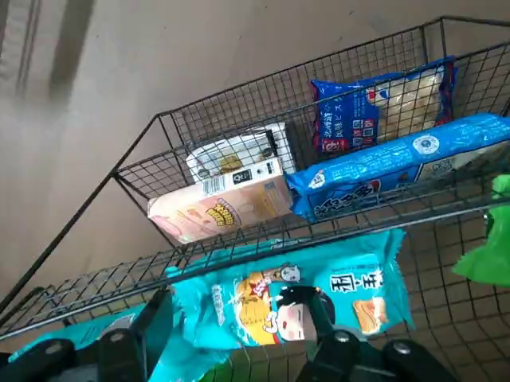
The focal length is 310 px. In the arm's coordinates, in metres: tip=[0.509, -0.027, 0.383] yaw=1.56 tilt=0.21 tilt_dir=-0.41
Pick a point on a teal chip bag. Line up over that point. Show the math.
Teal chip bag: pixel (279, 307)
Spot straight below the gripper: (239, 300)
Gap right in the picture ≈ 0.020 m
Gap up in the picture ≈ -0.002 m
Picture right, in the arm's axes = (cos(yaw), sin(yaw)) = (cos(1.56), sin(1.56)) = (0.011, 1.000)
Picture up, in the arm's axes = (-sin(yaw), cos(yaw)) = (-1.000, 0.011)
Move = gap right * picture right + gap up * picture up = 0.020 * (0.011, 1.000) + (-0.002) * (-1.000, 0.011) = (0.002, 0.020) m
Target = tip + move = (0.509, -0.027) + (0.002, 0.020) = (0.511, -0.007) m
Distance to move = sqrt(0.002^2 + 0.020^2) = 0.02010 m
Already lined up (within 0.02 m)? 0.02010 >= 0.02, so no
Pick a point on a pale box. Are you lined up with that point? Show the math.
Pale box: pixel (224, 203)
Spot straight below the gripper: (239, 300)
Gap right in the picture ≈ -0.042 m
Gap up in the picture ≈ -0.013 m, after correcting for the viewing angle (in raw pixels, the point is above the landing spot)
Picture right, in the arm's axes = (cos(yaw), sin(yaw)) = (cos(1.56), sin(1.56)) = (0.011, 1.000)
Picture up, in the arm's axes = (-sin(yaw), cos(yaw)) = (-1.000, 0.011)
Move = gap right * picture right + gap up * picture up = -0.042 * (0.011, 1.000) + (-0.013) * (-1.000, 0.011) = (0.013, -0.042) m
Target = tip + move = (0.509, -0.027) + (0.013, -0.042) = (0.522, -0.069) m
Distance to move = sqrt(0.013^2 + (-0.042)^2) = 0.044 m
Lined up (within 0.02 m)? 0.044 >= 0.02, so no
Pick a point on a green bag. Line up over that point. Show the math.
Green bag: pixel (490, 255)
Spot straight below the gripper: (239, 300)
Gap right in the picture ≈ 0.116 m
Gap up in the picture ≈ 0.028 m
Picture right, in the arm's axes = (cos(yaw), sin(yaw)) = (cos(1.56), sin(1.56)) = (0.011, 1.000)
Picture up, in the arm's axes = (-sin(yaw), cos(yaw)) = (-1.000, 0.011)
Move = gap right * picture right + gap up * picture up = 0.116 * (0.011, 1.000) + 0.028 * (-1.000, 0.011) = (-0.027, 0.116) m
Target = tip + move = (0.509, -0.027) + (-0.027, 0.116) = (0.482, 0.089) m
Distance to move = sqrt((-0.027)^2 + 0.116^2) = 0.119 m
Already lined up (within 0.02 m)? 0.119 >= 0.02, so no
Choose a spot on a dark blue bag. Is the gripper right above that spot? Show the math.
Dark blue bag: pixel (351, 116)
Spot straight below the gripper: (239, 300)
Gap right in the picture ≈ 0.113 m
Gap up in the picture ≈ 0.069 m
Picture right, in the arm's axes = (cos(yaw), sin(yaw)) = (cos(1.56), sin(1.56)) = (0.011, 1.000)
Picture up, in the arm's axes = (-sin(yaw), cos(yaw)) = (-1.000, 0.011)
Move = gap right * picture right + gap up * picture up = 0.113 * (0.011, 1.000) + 0.069 * (-1.000, 0.011) = (-0.068, 0.114) m
Target = tip + move = (0.509, -0.027) + (-0.068, 0.114) = (0.441, 0.087) m
Distance to move = sqrt((-0.068)^2 + 0.114^2) = 0.133 m
Lined up (within 0.02 m)? 0.133 >= 0.02, so no
